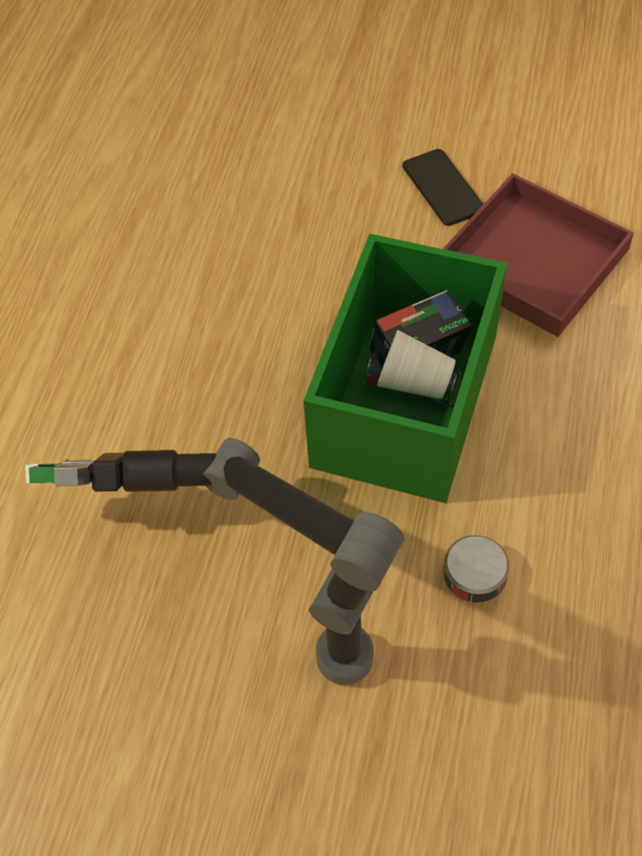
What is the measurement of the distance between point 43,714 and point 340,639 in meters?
0.396

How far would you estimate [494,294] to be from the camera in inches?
61.51

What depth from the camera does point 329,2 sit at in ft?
7.143

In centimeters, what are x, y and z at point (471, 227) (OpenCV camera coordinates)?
(23.8, -31.8, 182.0)

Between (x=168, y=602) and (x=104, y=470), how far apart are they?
0.664 feet

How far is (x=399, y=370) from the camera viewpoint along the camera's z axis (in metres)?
1.500

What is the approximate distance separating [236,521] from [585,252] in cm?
71.3

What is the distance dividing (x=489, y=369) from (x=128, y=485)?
0.572 m

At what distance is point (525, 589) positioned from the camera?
150.9 cm

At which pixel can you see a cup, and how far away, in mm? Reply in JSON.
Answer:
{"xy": [415, 368], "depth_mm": 1500}

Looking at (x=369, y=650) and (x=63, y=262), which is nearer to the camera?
(x=369, y=650)

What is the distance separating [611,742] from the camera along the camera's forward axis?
1.396 meters

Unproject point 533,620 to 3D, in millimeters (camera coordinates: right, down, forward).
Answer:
(276, 250, 1485)

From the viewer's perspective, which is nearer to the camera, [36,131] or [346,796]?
[346,796]

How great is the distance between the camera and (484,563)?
149.3 cm

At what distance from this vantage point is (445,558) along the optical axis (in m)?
1.502

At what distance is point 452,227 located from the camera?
1858 mm

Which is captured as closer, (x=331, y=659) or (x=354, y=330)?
(x=331, y=659)

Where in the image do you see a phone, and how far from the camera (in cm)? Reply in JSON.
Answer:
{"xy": [442, 186], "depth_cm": 189.7}
